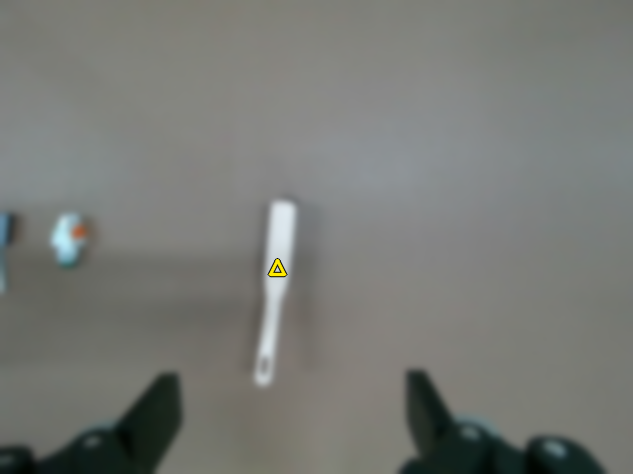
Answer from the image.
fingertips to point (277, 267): 42.3 cm
